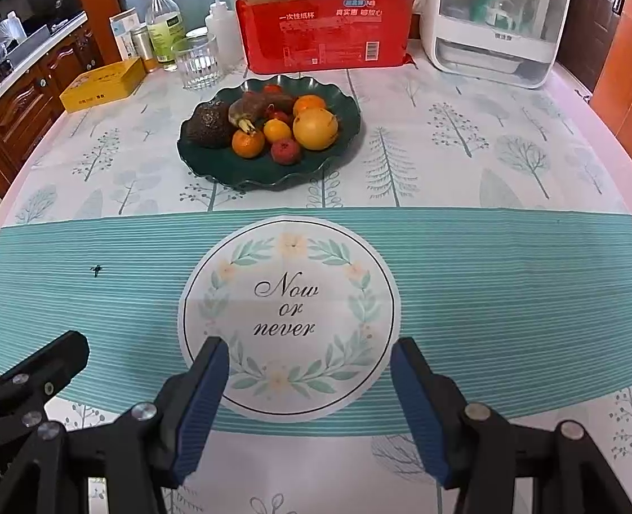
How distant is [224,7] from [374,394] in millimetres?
658

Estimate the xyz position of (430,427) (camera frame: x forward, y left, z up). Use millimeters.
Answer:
(77, -29, -43)

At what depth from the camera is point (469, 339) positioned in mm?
280

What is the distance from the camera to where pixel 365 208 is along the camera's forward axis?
0.36 m

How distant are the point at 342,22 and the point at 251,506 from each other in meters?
0.62

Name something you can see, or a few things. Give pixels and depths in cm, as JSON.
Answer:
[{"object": "avocado", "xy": [209, 124], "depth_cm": 38.9}, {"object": "large yellow-orange fruit", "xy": [315, 129], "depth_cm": 37.7}, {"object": "dark green wavy-rimmed plate", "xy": [263, 181], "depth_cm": 37.4}, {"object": "red lychee", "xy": [285, 150], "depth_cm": 38.0}]

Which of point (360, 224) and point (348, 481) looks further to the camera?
point (360, 224)

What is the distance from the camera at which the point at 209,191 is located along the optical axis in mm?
391

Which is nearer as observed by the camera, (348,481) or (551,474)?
(551,474)

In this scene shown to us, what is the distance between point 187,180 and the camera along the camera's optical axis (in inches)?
15.93

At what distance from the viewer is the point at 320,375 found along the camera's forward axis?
27.2cm

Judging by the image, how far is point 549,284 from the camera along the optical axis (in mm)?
302

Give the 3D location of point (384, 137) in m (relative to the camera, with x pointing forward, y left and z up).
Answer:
(0.429, -0.091, 0.158)

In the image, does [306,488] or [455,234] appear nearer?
[306,488]

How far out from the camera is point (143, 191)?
399mm

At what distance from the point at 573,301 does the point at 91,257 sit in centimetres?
54.4

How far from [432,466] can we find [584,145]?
60.1 centimetres

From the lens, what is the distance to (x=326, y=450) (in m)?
0.24
